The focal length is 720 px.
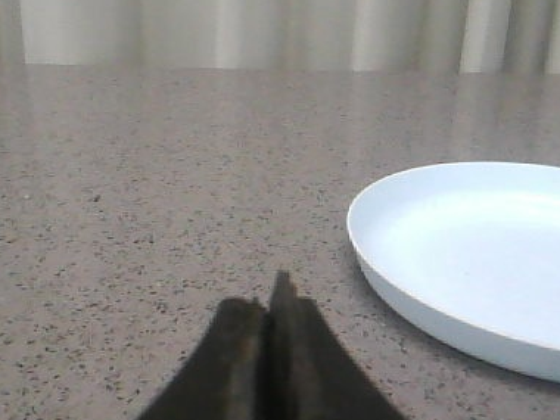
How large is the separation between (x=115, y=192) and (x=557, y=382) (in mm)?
247

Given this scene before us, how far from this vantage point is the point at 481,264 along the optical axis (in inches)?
13.29

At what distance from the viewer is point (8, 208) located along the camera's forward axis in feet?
1.240

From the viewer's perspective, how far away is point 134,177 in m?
0.422

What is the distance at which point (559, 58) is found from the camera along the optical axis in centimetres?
71.4

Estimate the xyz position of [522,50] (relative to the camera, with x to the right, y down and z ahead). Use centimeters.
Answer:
(24.0, -15.8, 71.8)

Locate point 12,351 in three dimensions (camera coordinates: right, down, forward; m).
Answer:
(-0.097, 0.051, 0.265)

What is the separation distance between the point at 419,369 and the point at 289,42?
49.0cm

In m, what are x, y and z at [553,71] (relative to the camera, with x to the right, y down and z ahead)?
(0.272, -0.138, 0.722)

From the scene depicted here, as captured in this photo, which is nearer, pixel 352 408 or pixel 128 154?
pixel 352 408

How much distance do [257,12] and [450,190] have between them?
346 mm

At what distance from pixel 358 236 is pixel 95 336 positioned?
0.409 feet

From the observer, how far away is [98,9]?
26.26 inches

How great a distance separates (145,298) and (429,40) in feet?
1.639

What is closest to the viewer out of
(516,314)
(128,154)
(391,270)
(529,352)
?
(529,352)

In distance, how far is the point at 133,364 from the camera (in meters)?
0.260

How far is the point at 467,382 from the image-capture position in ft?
0.846

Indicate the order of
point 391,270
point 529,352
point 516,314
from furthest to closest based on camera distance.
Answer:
point 391,270
point 516,314
point 529,352

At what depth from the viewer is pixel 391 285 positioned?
0.918 ft

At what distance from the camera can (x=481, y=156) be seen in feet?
1.581

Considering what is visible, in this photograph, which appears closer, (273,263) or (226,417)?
(226,417)

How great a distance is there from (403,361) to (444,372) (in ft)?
0.049

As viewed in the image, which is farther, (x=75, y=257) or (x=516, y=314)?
(x=75, y=257)
